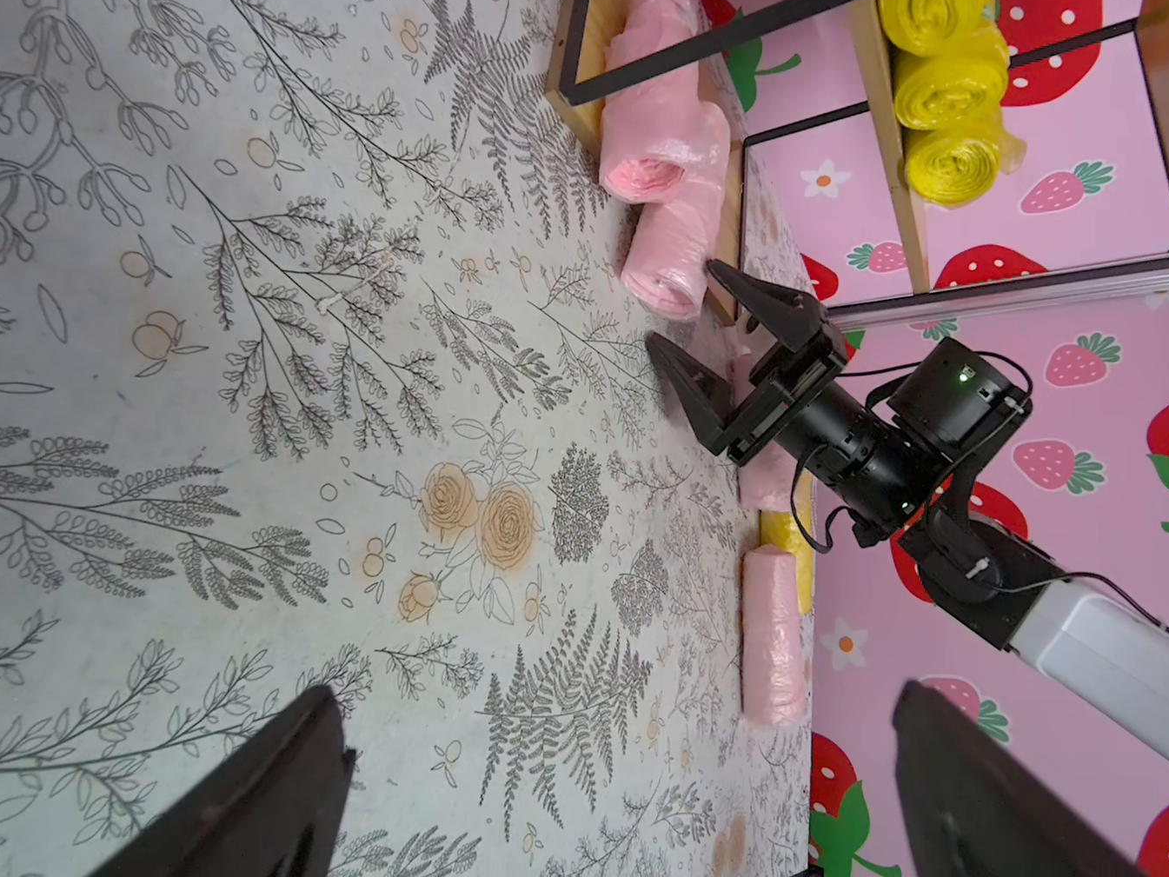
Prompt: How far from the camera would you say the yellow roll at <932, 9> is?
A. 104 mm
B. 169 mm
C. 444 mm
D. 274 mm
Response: D.

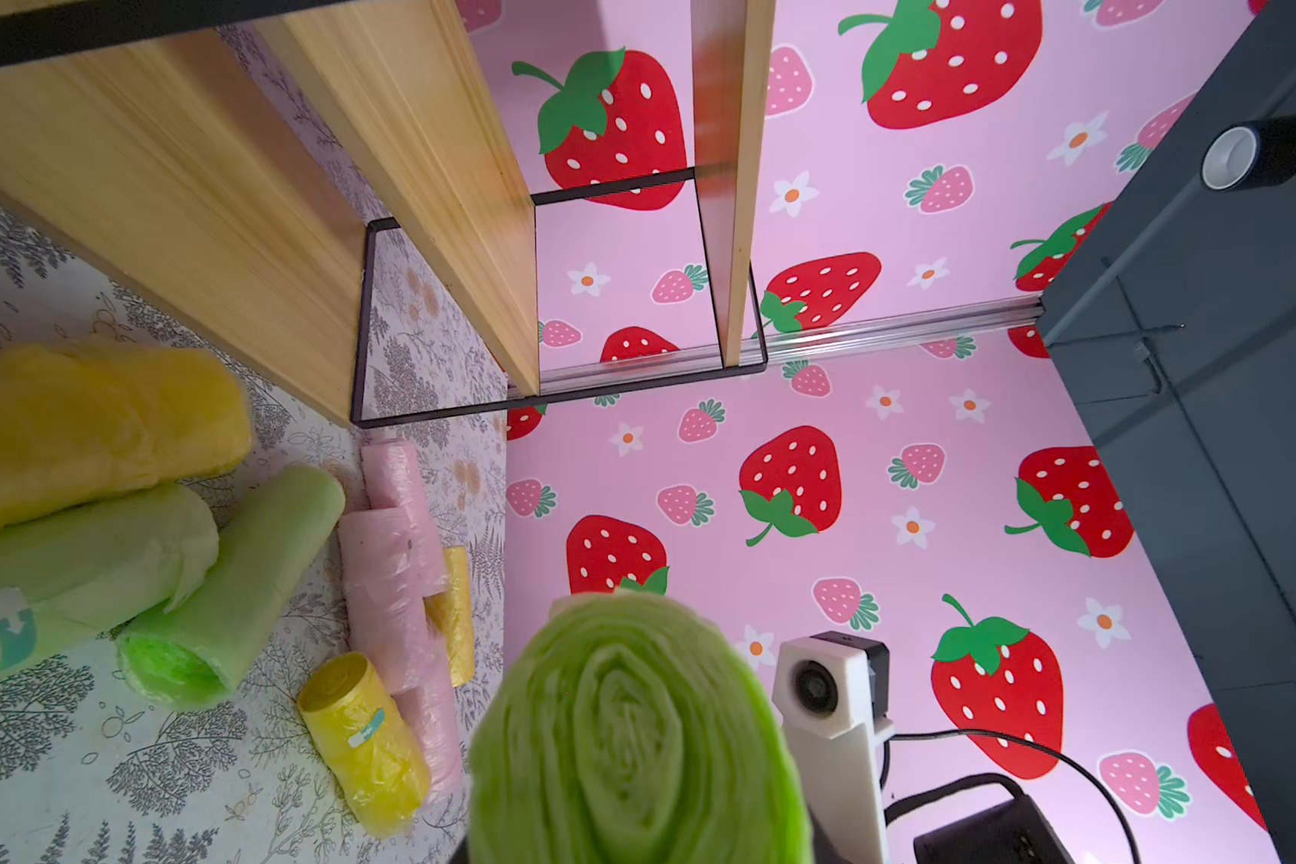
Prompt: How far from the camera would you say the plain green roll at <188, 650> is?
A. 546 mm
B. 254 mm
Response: B.

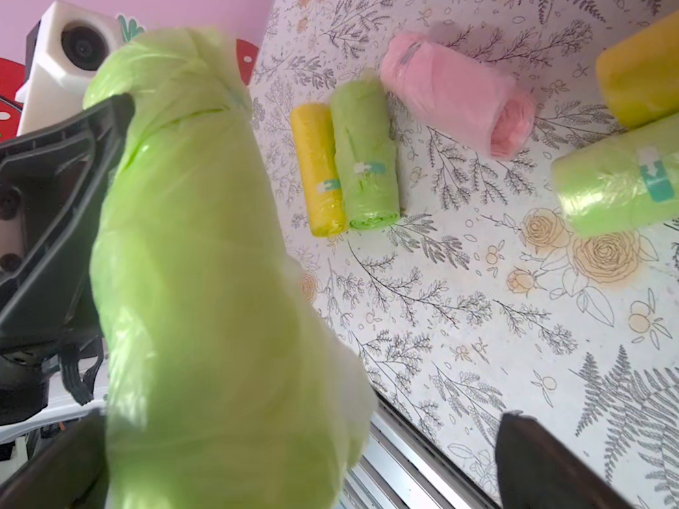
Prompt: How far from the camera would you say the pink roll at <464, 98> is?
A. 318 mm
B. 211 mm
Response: A.

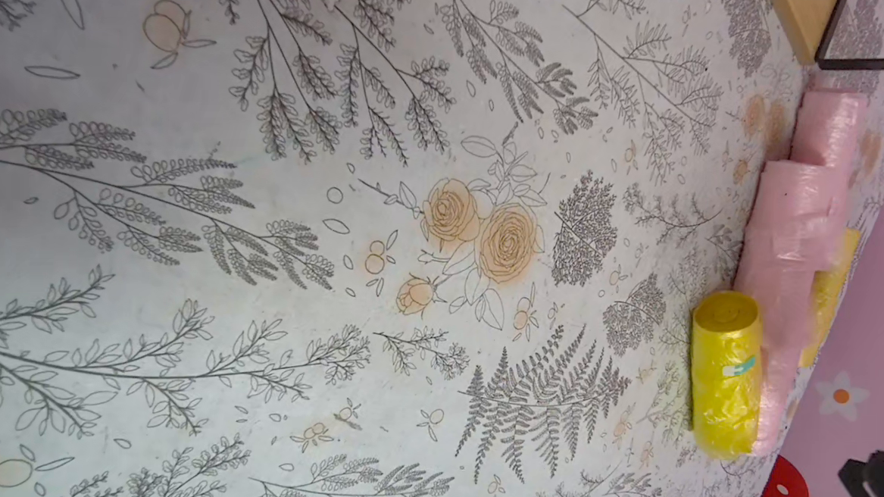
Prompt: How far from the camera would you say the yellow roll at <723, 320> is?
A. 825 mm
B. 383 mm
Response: B.

